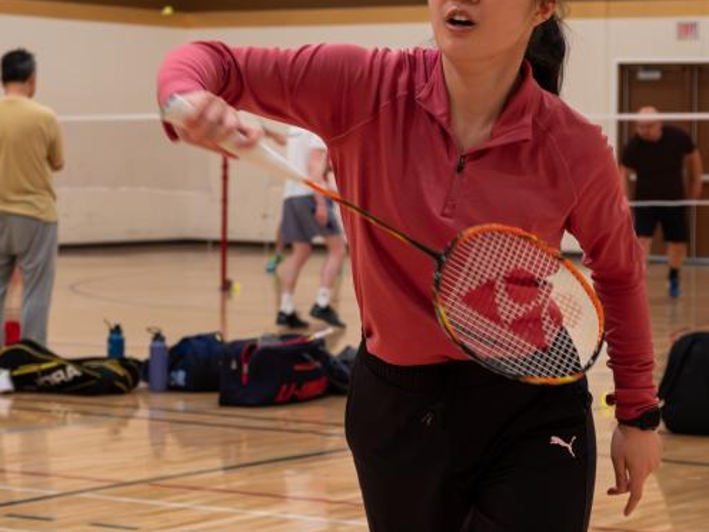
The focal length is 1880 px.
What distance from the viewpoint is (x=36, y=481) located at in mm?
9138

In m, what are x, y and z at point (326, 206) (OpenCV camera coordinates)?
(-0.24, -0.51, 16.07)

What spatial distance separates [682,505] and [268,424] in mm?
3359

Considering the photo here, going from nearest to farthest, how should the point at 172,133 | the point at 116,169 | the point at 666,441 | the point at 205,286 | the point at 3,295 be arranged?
the point at 172,133 < the point at 666,441 < the point at 3,295 < the point at 205,286 < the point at 116,169

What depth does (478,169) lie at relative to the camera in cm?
366

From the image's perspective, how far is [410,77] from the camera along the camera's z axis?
372 centimetres

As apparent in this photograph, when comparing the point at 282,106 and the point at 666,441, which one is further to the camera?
the point at 666,441

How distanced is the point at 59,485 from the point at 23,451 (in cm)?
111

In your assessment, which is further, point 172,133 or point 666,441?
point 666,441

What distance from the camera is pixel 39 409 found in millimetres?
11746

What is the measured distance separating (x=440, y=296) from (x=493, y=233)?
0.16m

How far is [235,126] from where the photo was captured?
319 cm

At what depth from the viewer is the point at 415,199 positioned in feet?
12.0

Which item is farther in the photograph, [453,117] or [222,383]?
[222,383]

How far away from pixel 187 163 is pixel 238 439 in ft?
64.7

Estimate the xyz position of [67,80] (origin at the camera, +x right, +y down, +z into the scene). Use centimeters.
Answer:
(-435, -281, 2864)

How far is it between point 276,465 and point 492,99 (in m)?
6.12

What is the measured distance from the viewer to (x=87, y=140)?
27072 millimetres

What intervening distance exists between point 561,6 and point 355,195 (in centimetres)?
61

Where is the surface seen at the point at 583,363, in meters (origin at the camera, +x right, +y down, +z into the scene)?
(0.45, 0.19, 3.67)

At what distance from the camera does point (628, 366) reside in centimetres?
386

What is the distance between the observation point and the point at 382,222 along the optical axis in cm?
362

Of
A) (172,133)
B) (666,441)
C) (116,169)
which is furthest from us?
(116,169)
